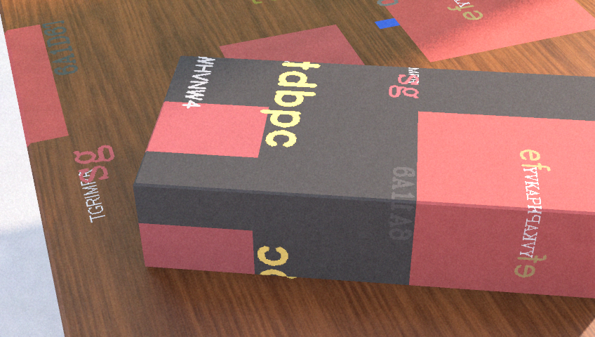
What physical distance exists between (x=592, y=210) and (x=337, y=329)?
100 mm

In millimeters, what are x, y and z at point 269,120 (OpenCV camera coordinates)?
(-11, -19, 378)

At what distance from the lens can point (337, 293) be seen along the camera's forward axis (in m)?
0.365

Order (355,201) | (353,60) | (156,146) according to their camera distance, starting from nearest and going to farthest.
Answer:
(355,201) → (156,146) → (353,60)

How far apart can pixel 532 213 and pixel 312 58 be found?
184 millimetres

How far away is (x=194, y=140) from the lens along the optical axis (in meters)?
0.368

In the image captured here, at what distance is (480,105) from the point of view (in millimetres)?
384

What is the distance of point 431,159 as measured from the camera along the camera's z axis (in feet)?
1.174

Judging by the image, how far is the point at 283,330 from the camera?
0.351m

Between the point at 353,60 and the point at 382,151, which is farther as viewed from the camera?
the point at 353,60

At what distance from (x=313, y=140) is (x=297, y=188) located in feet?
0.095

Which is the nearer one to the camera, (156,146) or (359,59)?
(156,146)

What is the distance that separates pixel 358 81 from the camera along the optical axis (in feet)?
1.305

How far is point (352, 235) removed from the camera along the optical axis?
353 mm

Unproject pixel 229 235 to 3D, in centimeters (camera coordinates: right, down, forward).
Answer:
(-2.6, 2.5, 36.0)

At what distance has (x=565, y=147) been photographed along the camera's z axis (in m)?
0.363

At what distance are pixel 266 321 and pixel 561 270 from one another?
0.360ft

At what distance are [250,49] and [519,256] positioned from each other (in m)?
0.203

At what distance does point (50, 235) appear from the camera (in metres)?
0.391

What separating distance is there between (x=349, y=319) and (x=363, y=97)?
0.300ft

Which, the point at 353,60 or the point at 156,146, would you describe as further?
the point at 353,60

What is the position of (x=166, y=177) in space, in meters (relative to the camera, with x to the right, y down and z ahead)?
(-0.048, 0.003, 0.351)

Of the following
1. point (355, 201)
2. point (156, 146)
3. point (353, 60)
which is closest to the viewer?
point (355, 201)
